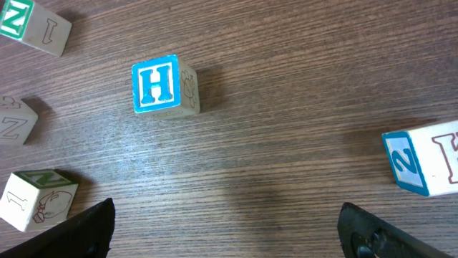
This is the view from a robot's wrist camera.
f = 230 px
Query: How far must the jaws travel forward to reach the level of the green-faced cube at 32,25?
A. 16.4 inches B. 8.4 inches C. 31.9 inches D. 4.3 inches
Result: D.
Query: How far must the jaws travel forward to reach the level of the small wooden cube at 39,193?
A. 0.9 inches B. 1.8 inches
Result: B.
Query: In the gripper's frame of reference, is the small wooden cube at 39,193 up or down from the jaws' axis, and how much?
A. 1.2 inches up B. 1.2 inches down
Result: B.
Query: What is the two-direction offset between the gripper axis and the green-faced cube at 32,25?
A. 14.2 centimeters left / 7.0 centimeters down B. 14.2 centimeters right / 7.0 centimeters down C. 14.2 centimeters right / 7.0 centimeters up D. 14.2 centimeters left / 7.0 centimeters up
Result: D.
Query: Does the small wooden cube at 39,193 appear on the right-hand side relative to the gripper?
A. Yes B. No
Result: B.
